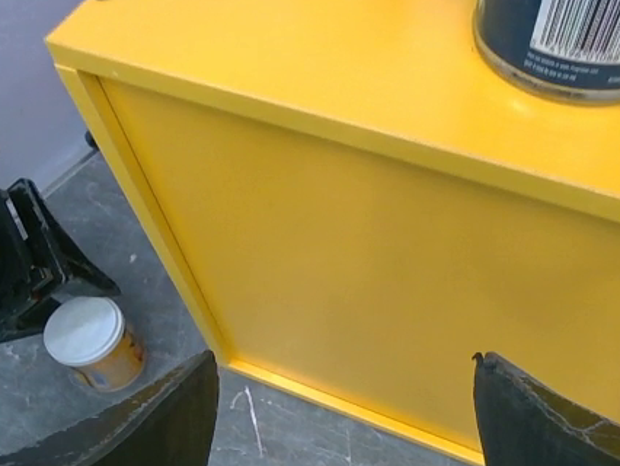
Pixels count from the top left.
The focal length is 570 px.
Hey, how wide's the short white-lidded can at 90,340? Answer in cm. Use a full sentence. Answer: Width-wise, the short white-lidded can at 90,340 comes in at 5.8 cm.
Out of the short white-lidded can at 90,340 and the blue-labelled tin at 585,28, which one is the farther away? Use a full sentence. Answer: Between the short white-lidded can at 90,340 and the blue-labelled tin at 585,28, the one lying at greater depth is the short white-lidded can.
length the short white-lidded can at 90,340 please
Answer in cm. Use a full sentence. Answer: Measured along its longest side, the short white-lidded can at 90,340 is about 9.1 cm.
